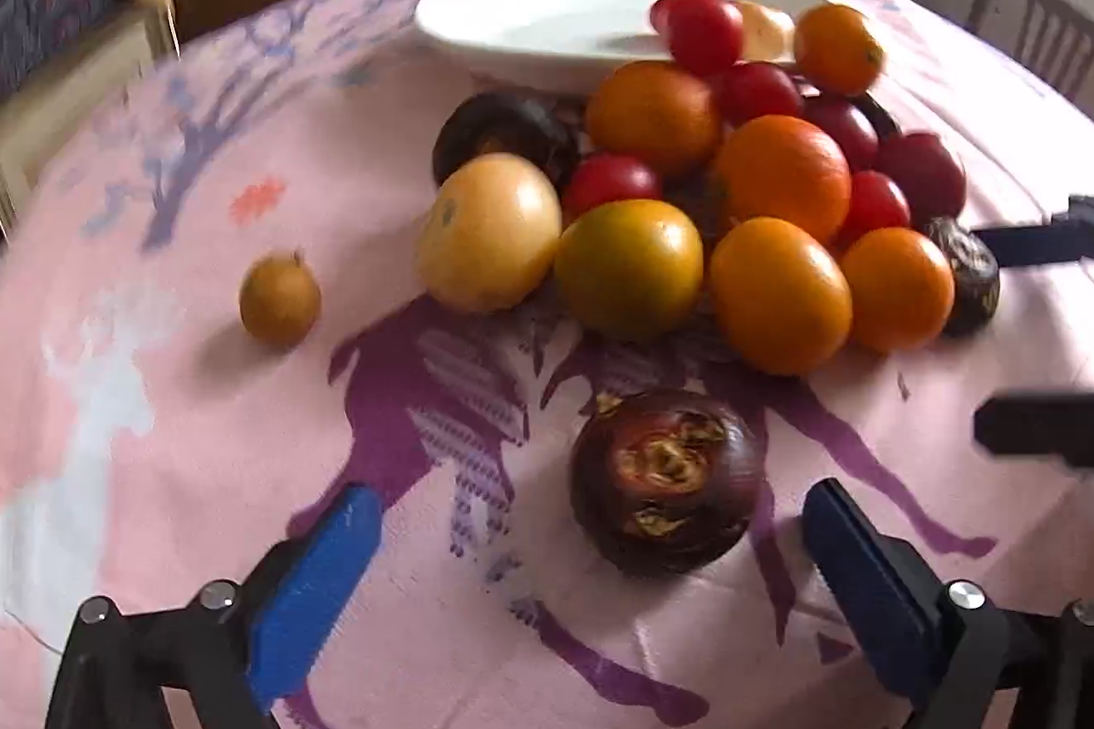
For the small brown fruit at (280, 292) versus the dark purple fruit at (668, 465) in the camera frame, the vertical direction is up.
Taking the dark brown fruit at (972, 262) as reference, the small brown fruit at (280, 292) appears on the left side in the photo.
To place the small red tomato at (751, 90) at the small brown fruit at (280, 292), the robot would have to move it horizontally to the left in the image.
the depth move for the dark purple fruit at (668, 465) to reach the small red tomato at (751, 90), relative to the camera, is farther
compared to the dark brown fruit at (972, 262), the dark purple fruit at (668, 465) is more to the left in this shot.
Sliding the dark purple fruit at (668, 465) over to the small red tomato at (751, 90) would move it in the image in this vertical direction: up.
